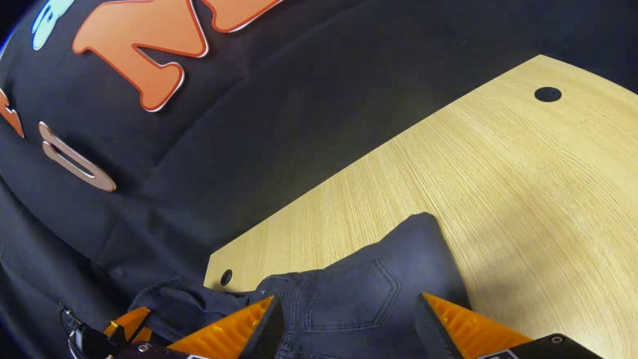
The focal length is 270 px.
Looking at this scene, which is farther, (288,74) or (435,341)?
(288,74)

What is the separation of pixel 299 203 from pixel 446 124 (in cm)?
38.0

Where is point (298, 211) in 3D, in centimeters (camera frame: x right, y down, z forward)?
(-4.8, 8.3, 59.5)

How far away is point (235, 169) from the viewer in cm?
53.3

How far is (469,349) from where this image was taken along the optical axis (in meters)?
0.070

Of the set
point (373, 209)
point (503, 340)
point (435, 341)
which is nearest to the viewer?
point (503, 340)

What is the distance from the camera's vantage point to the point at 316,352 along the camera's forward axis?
254mm

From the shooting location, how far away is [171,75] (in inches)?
14.21

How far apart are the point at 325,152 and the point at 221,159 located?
0.707 ft

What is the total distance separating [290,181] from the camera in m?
0.580

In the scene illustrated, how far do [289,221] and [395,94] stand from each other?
38.7cm

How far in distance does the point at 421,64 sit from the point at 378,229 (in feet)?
1.125

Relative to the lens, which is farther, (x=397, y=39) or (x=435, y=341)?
(x=397, y=39)

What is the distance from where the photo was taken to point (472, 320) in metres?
0.093

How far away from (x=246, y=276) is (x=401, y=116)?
0.534m

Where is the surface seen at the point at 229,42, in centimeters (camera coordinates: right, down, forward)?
(-14.4, -24.4, 34.0)

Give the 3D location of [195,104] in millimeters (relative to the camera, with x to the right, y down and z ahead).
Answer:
(-221, -152, 411)

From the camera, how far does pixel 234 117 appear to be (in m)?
0.444

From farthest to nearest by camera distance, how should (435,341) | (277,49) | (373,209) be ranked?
(373,209), (277,49), (435,341)

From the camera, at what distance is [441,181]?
38.6 cm

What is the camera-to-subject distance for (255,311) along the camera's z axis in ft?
0.409

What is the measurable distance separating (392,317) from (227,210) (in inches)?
19.52
